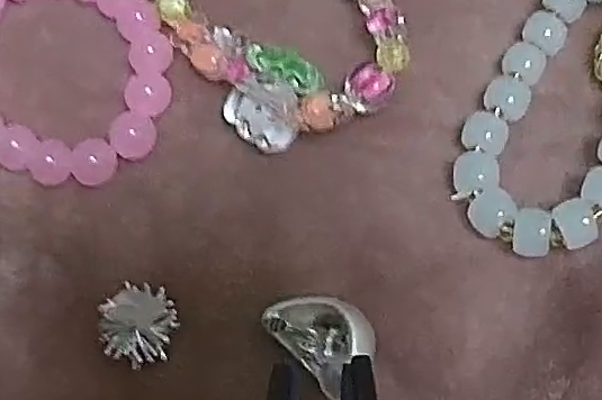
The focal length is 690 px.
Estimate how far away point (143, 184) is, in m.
0.170
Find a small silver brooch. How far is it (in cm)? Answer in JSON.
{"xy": [141, 321], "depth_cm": 15.4}
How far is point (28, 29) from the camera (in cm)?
18.6
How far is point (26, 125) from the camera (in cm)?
17.6
